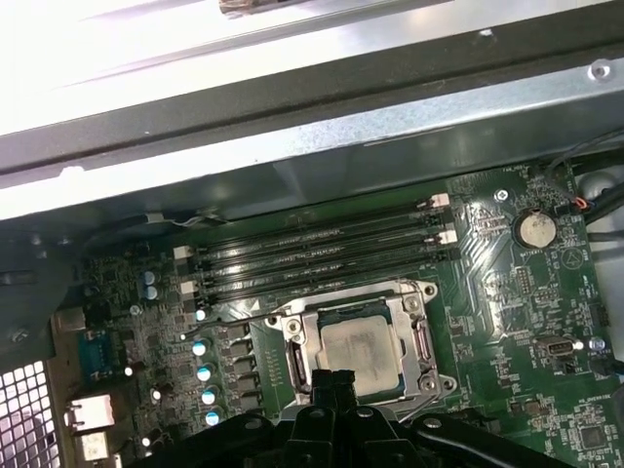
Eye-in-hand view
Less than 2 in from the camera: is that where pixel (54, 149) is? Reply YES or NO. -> NO
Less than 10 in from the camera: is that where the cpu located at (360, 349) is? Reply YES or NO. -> YES
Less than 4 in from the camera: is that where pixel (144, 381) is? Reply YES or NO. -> NO
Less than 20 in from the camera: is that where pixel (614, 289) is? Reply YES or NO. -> YES
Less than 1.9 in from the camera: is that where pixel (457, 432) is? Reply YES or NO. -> NO
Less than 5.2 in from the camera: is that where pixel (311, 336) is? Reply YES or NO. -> NO
